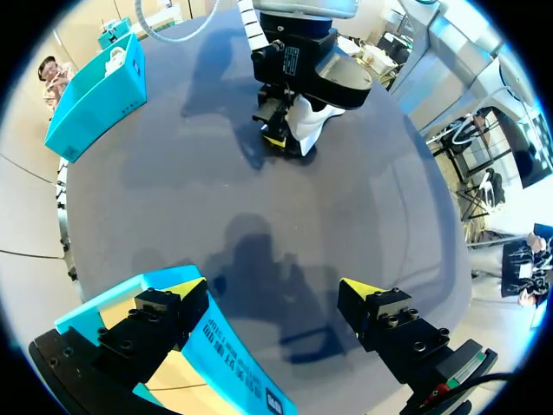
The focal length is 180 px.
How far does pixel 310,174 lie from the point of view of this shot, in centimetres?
31.1 cm.
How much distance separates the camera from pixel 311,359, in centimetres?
23.9 cm.
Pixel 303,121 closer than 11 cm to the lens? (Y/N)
N.
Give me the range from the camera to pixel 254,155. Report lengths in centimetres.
30.8 cm.
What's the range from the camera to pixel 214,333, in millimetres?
180 mm.
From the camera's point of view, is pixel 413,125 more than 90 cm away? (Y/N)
N.
